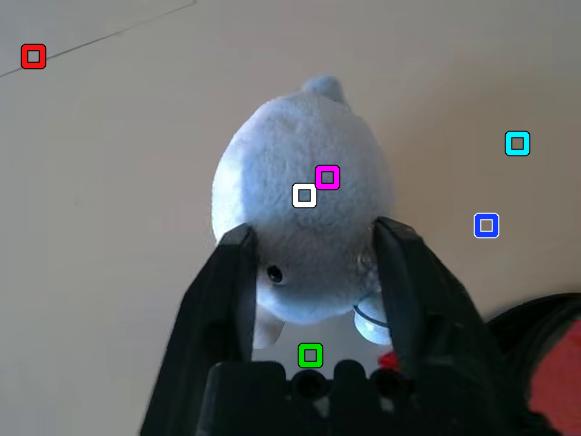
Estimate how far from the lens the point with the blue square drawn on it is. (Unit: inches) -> 6.6 inches
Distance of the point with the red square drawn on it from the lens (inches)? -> 9.8 inches
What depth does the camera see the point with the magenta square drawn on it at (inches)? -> 4.3 inches
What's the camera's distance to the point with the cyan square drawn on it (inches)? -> 7.7 inches
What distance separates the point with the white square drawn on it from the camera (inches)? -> 4.3 inches
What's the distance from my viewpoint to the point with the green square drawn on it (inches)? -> 5.5 inches
